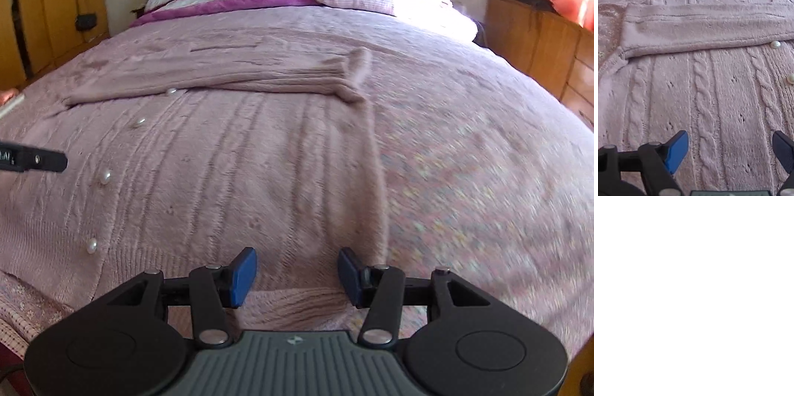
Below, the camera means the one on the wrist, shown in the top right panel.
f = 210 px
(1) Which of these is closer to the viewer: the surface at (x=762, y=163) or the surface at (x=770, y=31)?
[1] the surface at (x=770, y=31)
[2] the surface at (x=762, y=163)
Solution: 2
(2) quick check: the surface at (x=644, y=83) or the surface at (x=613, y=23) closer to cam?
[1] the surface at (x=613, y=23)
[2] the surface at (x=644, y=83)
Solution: 2
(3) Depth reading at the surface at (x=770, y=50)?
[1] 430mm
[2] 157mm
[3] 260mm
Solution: 3
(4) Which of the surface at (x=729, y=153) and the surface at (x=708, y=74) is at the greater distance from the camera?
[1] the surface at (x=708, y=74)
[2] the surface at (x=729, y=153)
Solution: 1
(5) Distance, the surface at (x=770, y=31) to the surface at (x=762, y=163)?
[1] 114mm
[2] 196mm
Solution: 2
